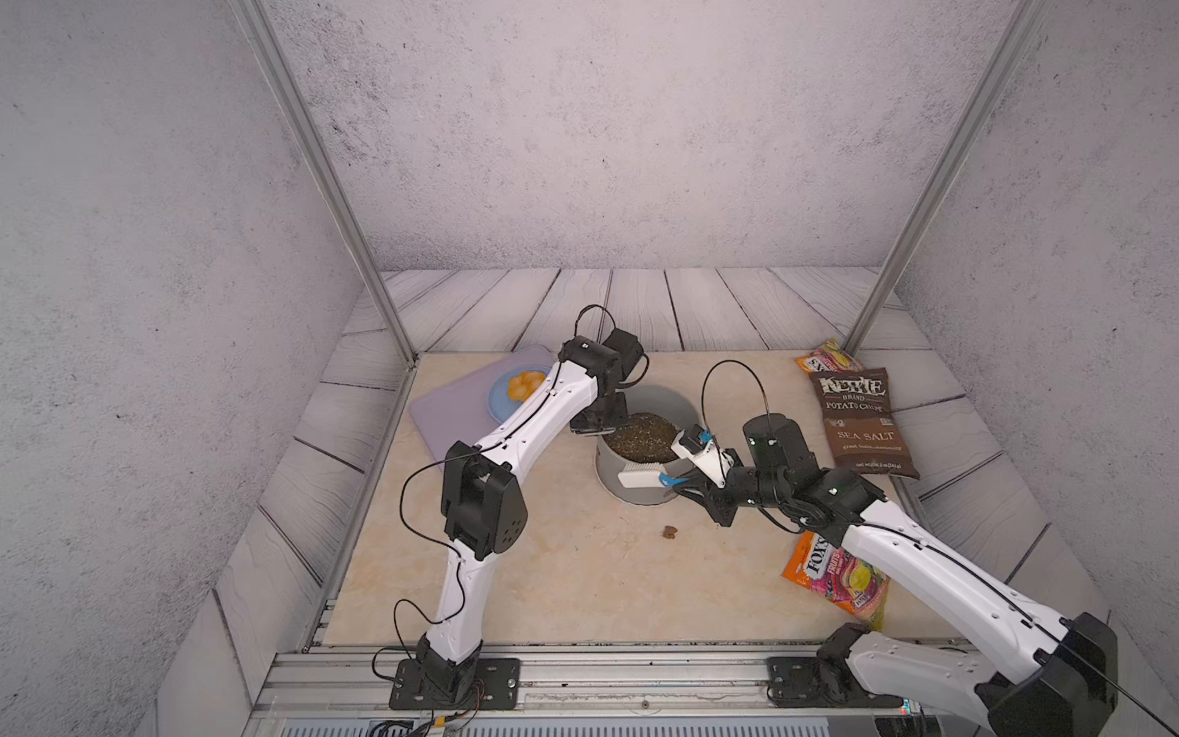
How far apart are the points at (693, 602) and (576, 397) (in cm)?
48.2
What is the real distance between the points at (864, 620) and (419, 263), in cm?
114.1
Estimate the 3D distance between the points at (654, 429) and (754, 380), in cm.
42.1
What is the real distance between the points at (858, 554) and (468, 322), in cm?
99.3
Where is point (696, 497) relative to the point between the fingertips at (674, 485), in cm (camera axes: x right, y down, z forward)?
2.9, 1.3, -3.0
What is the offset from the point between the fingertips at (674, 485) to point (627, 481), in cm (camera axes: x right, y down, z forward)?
-7.1, 0.7, 7.0
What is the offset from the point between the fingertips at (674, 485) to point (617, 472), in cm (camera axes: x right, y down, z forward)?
-9.0, -0.8, 7.0
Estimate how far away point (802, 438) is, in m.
0.577
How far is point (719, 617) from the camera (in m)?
0.820
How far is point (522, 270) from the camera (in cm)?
107.9
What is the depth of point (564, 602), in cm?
83.7
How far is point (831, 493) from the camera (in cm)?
53.5
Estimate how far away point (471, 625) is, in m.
0.636
